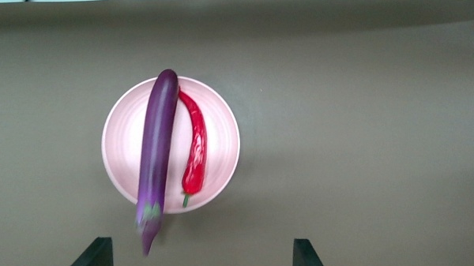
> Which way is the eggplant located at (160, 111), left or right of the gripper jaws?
left
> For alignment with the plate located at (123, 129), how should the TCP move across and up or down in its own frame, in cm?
13.8 cm to the left, then 3.7 cm up
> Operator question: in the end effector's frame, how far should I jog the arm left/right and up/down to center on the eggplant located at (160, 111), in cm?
7.4 cm to the left, then 6.3 cm up
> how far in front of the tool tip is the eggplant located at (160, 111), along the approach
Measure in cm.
25.2 cm
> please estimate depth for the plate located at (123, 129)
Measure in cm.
45.3 cm
